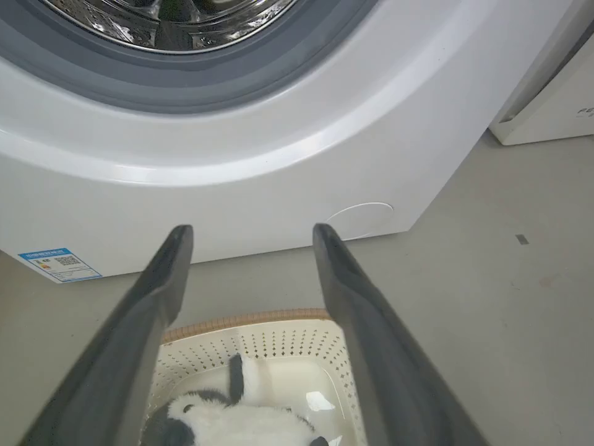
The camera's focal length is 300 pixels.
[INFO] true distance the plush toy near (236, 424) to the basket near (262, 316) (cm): 12
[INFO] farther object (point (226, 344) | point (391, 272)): point (391, 272)
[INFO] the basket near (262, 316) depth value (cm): 34
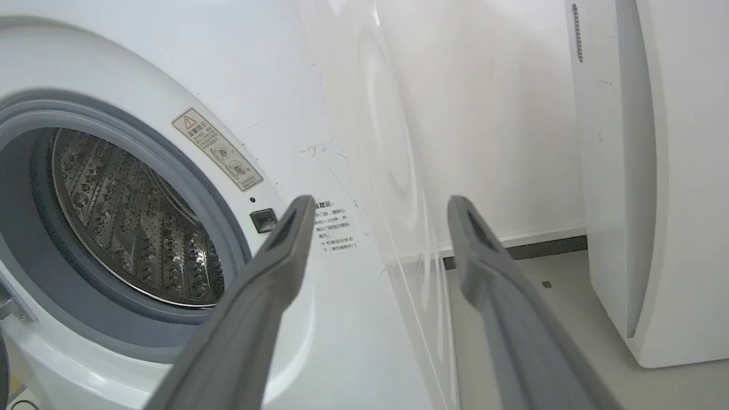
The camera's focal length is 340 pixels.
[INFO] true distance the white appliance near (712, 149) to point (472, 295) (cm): 44
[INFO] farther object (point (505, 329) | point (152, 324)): point (152, 324)
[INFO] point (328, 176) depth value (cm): 26
